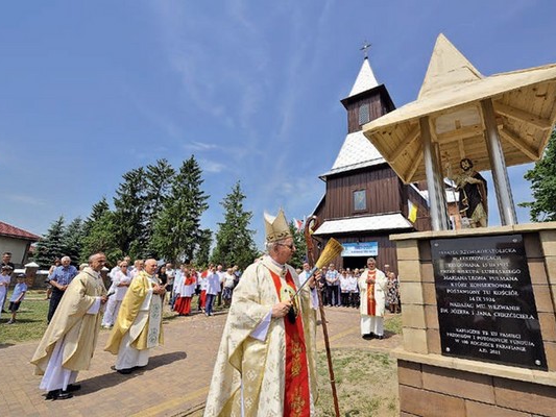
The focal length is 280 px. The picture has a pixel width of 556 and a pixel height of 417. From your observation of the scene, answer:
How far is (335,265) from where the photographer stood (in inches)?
757

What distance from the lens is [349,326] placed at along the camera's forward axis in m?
9.98

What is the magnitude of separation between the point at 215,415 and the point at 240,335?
825 millimetres

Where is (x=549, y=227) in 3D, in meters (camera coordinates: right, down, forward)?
(2.70, 0.19, 2.59)

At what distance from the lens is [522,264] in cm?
275

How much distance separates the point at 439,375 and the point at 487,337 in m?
0.68

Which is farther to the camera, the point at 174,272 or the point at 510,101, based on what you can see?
the point at 174,272

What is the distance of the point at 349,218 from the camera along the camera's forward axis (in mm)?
19550

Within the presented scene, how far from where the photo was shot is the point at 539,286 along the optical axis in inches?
104

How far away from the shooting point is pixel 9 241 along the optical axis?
3117 centimetres

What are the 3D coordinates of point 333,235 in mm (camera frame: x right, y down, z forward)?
(3925, 1867, 19281)

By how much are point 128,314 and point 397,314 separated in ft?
38.6

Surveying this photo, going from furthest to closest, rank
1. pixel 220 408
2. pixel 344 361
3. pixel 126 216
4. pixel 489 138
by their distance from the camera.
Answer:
pixel 126 216, pixel 344 361, pixel 489 138, pixel 220 408

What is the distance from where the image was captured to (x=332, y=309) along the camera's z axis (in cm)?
1486

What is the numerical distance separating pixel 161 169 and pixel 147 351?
137 feet

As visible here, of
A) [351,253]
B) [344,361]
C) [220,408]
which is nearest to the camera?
[220,408]

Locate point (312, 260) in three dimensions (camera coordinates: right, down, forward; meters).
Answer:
(0.43, 0.62, 3.35)

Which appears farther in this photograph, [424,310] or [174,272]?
[174,272]

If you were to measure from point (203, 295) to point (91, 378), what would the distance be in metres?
9.31

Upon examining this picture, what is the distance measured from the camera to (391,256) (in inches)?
660

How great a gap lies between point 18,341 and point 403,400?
10.0m

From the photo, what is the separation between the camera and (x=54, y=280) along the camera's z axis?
9219 mm

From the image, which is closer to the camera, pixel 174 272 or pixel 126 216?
pixel 174 272
